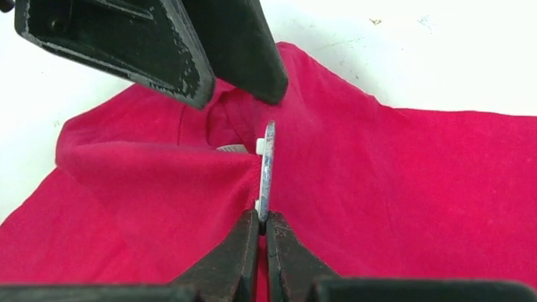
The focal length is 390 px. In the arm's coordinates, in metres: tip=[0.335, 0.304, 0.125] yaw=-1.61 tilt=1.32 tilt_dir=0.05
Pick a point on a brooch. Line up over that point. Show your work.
Brooch: pixel (266, 169)
Spot straight below the gripper: (323, 272)
Gap right in the image ≈ 0.008 m (as if seen from straight overhead; perspective puts the point's pixel left of the landing spot)
Gap up in the image ≈ 0.011 m
Image right, in the arm's axes = (cos(yaw), sin(yaw)) = (cos(-1.61), sin(-1.61)) = (-0.039, -0.999)
Image up, in the arm's axes = (-sin(yaw), cos(yaw)) = (0.999, -0.039)
Move = gap right × image right + gap up × image up = 0.008 × (-0.039, -0.999) + 0.011 × (0.999, -0.039) = (0.011, -0.008) m
New position = tip + move = (0.335, 0.304) + (0.011, -0.008) = (0.346, 0.296) m
Length of the move = √(0.011² + (-0.008)²) = 0.014 m
Already lined up (within 0.02 m)? 0.014 < 0.02, so yes
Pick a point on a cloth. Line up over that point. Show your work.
Cloth: pixel (447, 191)
Spot straight below the gripper: (323, 272)
Gap right in the image ≈ 0.081 m
Gap up in the image ≈ 0.044 m
Image right, in the arm's axes = (cos(yaw), sin(yaw)) = (cos(-1.61), sin(-1.61)) = (-0.039, -0.999)
Image up, in the arm's axes = (-sin(yaw), cos(yaw)) = (0.999, -0.039)
Move = gap right × image right + gap up × image up = 0.081 × (-0.039, -0.999) + 0.044 × (0.999, -0.039) = (0.041, -0.083) m
New position = tip + move = (0.335, 0.304) + (0.041, -0.083) = (0.376, 0.221) m
Length of the move = √(0.041² + (-0.083)²) = 0.093 m
Already lined up (within 0.02 m)? 0.093 ≥ 0.02, so no
